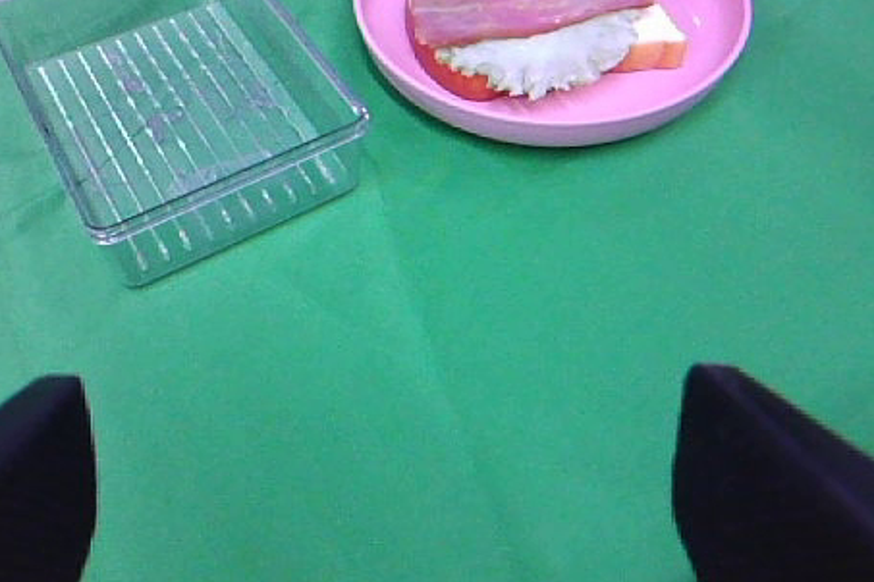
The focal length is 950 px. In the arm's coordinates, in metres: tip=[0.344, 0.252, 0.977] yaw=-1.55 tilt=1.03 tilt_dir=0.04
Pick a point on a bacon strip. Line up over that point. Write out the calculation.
Bacon strip: at (527, 6)
Spot straight below the gripper: below the image
Gap right in the image ≈ 0.076 m
Gap up in the image ≈ 0.337 m
Image right, in the arm's axes = (cos(yaw), sin(yaw)) = (cos(-1.55), sin(-1.55)) = (0.021, -1.000)
Image up, in the arm's axes = (-sin(yaw), cos(yaw)) = (1.000, 0.021)
Move = gap right * image right + gap up * image up = 0.076 * (0.021, -1.000) + 0.337 * (1.000, 0.021) = (0.339, -0.069) m
New position = tip + move = (0.344, 0.252) + (0.339, -0.069) = (0.683, 0.183) m
Distance to move = sqrt(0.339^2 + (-0.069)^2) = 0.346 m
Lined up before the move (within 0.02 m)? 0.346 >= 0.02, so no
